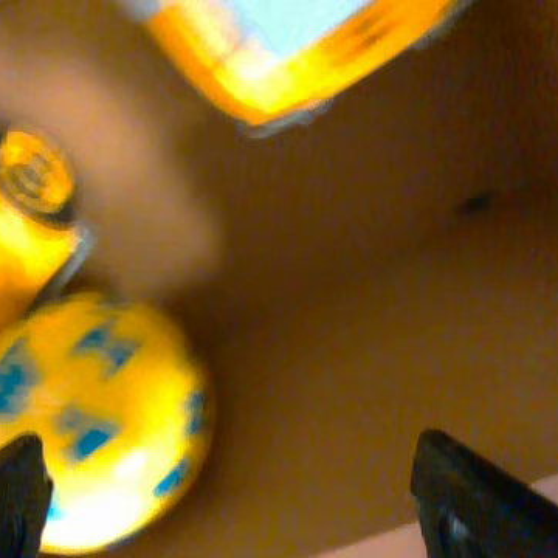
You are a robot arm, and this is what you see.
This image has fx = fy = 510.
**Question:** Sideways move to line up with the yellow ball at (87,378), please.
**Answer:** Left by 3.6cm.

**Question:** Compute the distance along the gripper's forward axis from the finger tips to the yellow ball.
**Answer:** 2.9cm.

